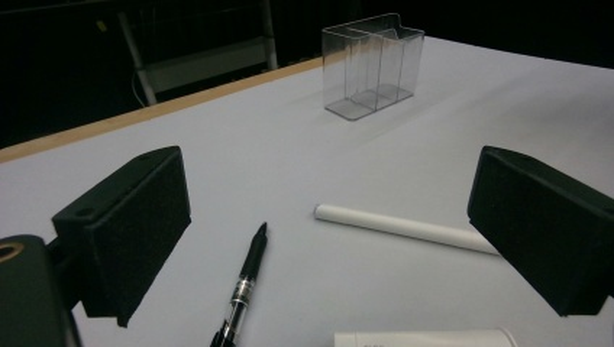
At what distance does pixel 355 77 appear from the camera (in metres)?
0.388

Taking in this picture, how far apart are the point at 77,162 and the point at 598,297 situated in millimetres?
448

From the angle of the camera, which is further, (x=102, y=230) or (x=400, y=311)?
(x=400, y=311)

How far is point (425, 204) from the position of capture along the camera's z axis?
0.273 m

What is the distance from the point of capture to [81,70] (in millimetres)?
1587

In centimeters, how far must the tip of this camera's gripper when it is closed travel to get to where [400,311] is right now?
13.1

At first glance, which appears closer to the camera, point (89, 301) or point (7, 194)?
point (89, 301)

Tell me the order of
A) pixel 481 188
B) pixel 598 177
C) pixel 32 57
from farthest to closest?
pixel 32 57 > pixel 598 177 > pixel 481 188

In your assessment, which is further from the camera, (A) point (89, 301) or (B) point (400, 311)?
(B) point (400, 311)

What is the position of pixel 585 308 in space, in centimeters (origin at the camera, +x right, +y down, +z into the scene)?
(5.8, 2.8, 6.5)

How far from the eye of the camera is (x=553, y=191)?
0.217ft

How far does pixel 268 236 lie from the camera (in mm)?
256

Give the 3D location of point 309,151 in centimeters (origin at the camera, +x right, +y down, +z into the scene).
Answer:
(0.2, -2.6, 35.4)

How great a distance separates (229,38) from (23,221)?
1971 millimetres

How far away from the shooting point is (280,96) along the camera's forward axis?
486 mm

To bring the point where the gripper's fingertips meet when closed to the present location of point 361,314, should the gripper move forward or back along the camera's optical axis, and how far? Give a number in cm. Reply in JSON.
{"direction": "forward", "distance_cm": 8.6}

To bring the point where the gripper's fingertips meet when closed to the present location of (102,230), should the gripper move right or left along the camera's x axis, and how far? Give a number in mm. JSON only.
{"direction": "left", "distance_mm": 50}

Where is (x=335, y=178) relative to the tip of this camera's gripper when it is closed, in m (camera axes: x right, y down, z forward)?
(0.018, 0.003, 0.199)

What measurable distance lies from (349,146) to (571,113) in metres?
0.281

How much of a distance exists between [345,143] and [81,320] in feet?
0.921

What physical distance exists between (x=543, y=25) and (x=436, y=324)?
873 millimetres

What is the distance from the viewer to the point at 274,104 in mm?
461

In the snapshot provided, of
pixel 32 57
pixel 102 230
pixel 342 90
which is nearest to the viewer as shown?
pixel 102 230

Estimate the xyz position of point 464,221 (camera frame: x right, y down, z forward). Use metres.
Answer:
(0.128, 0.039, 0.255)

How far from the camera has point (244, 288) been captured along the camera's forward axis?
207 mm

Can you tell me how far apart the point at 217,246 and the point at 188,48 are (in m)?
1.933

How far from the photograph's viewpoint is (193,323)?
0.199 m
